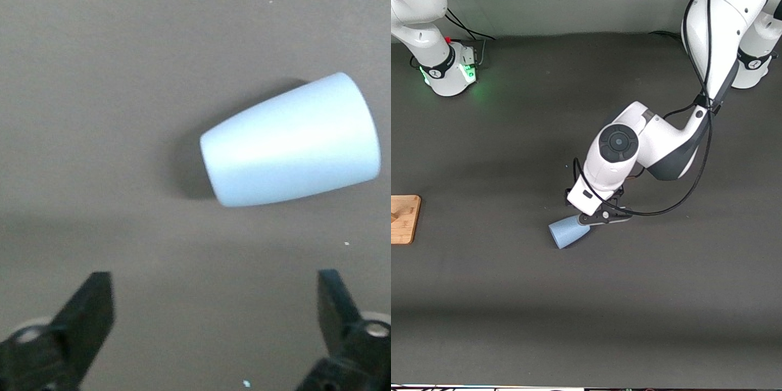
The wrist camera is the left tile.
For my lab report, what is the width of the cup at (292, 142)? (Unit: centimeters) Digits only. 6.9
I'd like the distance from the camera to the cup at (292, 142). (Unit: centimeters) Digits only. 24.1
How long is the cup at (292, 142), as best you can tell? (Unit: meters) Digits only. 0.105
